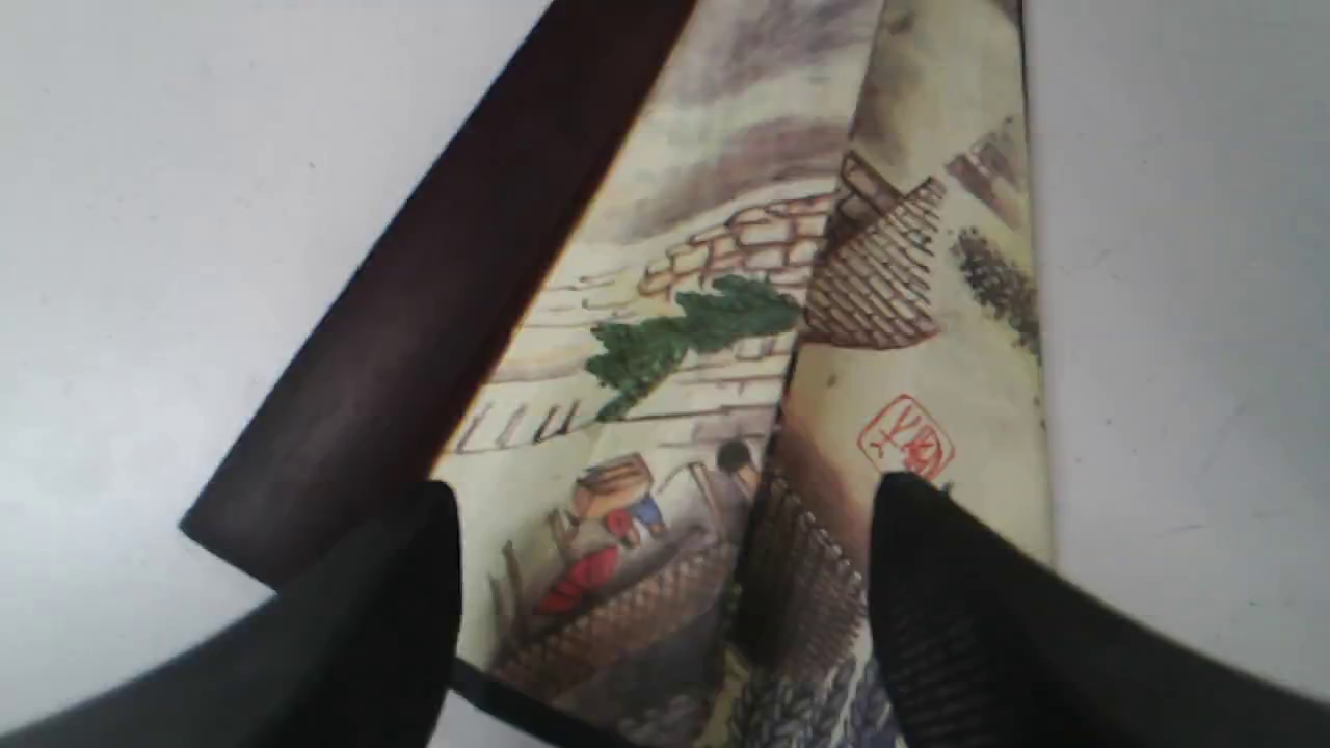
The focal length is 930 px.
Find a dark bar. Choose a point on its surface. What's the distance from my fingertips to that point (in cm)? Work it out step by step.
Where the fingertips would meet: at (667, 545), depth ≈ 12.2 cm
Dark bar: at (344, 437), depth ≈ 15.4 cm
Ahead = object depth - fingertip depth = 15.4 - 12.2 = 3.2 cm
Right of the fingertips ≈ -5.3 cm
Down from the fingertips ≈ -1.0 cm
Total distance = √(ahead² + right² + down²) = √(3.2² + (-5.3)² + (-1.0)²) = 6.3 cm
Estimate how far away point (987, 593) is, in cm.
8.7
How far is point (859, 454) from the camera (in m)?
0.163
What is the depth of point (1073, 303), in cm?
18.2
